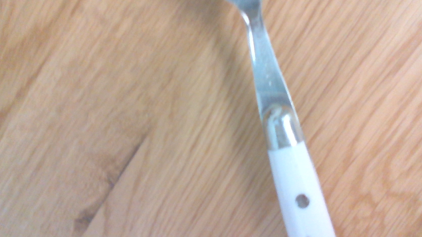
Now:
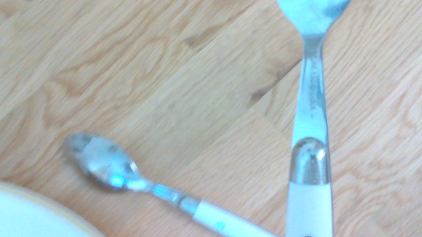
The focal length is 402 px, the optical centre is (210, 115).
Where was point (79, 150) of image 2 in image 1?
out of view
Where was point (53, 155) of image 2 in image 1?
out of view
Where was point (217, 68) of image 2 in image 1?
[14, 187]
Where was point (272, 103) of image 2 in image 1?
[109, 229]
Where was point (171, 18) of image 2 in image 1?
out of view
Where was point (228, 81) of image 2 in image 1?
[35, 205]
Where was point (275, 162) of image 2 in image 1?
out of view
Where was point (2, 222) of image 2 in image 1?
out of view
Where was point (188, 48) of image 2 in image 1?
out of view
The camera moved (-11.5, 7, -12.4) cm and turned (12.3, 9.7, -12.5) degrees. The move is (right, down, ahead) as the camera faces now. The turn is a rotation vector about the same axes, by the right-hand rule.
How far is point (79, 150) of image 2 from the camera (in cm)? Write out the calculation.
Same point in image 1: out of view, so can't triangulate
Estimated depth ≈ 23.9 cm
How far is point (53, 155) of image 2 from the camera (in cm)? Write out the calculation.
Same point in image 1: out of view, so can't triangulate
Estimated depth ≈ 24.7 cm
